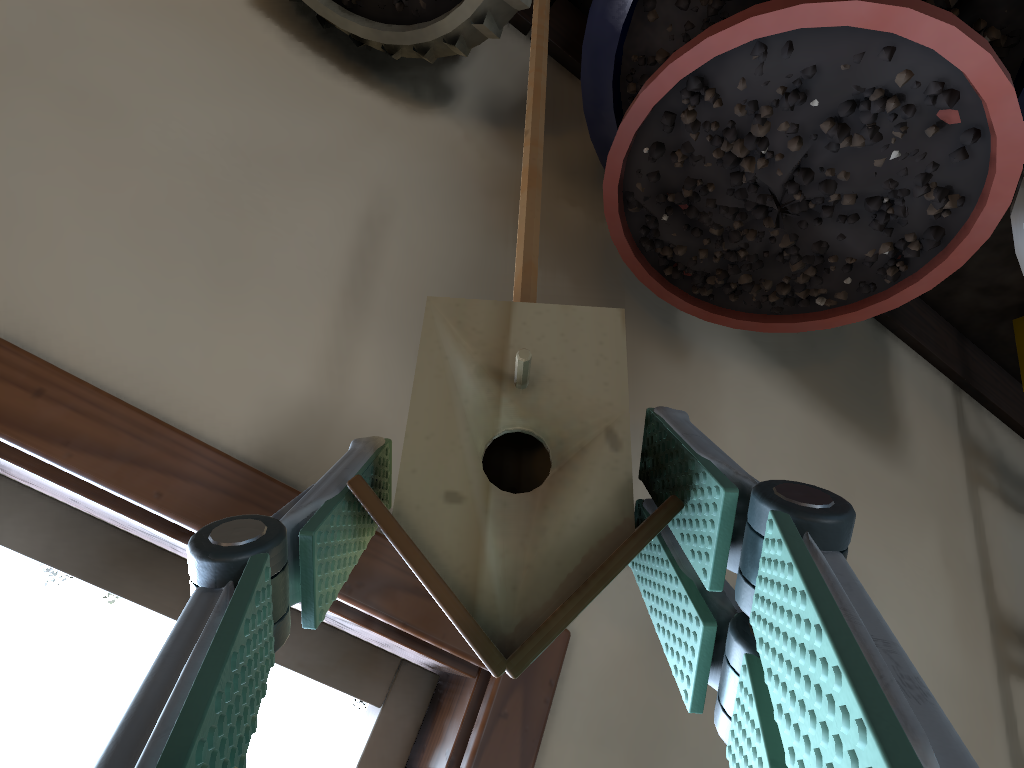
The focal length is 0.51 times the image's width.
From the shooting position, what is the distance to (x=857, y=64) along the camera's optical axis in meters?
0.361

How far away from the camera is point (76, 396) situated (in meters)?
0.371

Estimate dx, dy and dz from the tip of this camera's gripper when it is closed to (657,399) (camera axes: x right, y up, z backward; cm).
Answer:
(17.5, 2.0, -47.5)

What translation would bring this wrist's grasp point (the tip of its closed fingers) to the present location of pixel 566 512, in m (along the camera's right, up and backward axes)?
(0.014, 0.004, 0.027)

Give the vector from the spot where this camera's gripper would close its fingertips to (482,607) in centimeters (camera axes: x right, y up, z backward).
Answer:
(-0.8, -1.6, 3.8)

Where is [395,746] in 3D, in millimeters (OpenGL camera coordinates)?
(-99, -308, -456)

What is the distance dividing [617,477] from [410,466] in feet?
0.189

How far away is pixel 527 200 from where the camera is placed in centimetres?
23.5

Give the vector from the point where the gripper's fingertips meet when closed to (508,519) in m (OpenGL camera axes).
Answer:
(-0.001, 0.003, 0.028)

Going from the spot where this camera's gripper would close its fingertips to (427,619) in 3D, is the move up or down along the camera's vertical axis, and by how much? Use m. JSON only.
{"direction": "down", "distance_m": 0.146}

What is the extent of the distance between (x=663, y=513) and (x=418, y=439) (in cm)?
6.9

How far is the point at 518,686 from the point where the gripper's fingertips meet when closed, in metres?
0.335

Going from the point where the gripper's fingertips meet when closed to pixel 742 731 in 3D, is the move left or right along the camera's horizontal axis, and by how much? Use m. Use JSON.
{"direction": "right", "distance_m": 0.046}

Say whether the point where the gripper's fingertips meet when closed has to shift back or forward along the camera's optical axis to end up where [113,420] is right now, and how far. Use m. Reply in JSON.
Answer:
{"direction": "forward", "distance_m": 0.204}

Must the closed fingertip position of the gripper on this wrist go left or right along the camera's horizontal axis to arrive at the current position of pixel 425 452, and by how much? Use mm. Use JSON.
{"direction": "left", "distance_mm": 25}

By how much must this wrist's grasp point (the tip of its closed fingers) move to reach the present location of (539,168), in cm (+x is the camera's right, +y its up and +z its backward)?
(1.2, 13.8, -7.5)

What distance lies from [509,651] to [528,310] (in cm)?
9.9

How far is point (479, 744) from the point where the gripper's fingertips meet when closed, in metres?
0.333

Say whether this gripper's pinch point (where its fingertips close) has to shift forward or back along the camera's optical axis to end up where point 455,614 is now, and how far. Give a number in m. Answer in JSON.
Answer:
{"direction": "back", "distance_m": 0.047}

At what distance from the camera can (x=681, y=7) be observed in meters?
0.481
